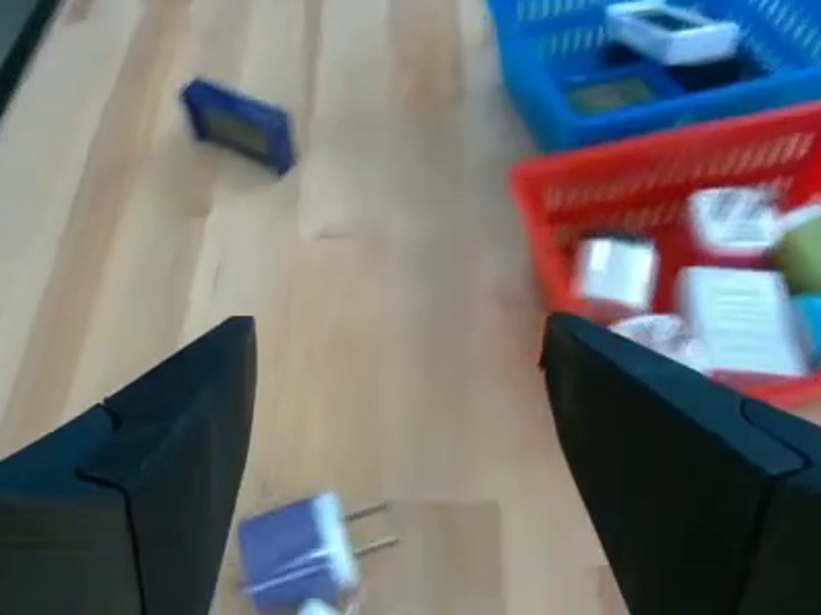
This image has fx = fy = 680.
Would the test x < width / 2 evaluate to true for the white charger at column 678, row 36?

no

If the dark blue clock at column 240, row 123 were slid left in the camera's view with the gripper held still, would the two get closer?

no

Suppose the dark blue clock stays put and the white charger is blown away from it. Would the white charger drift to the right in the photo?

yes

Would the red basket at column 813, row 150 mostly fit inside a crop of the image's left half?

no

